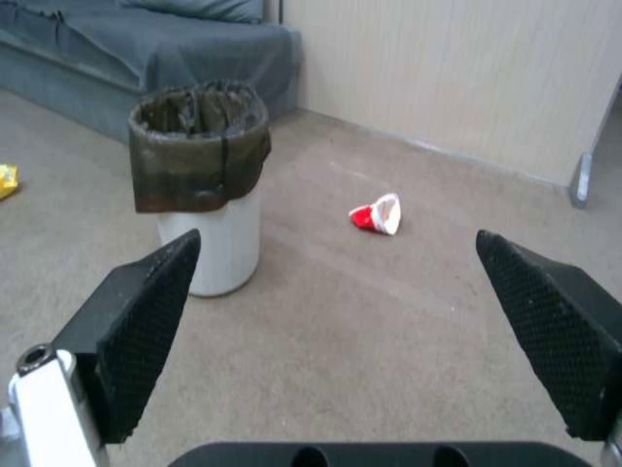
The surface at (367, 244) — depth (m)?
0.845 m

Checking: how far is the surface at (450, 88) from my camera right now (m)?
1.307 m

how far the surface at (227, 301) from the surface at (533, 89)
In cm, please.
123.8 cm

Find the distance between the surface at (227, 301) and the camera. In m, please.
0.655 m

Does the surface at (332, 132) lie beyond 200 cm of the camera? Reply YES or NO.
NO

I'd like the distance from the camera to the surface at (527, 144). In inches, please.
48.8 in

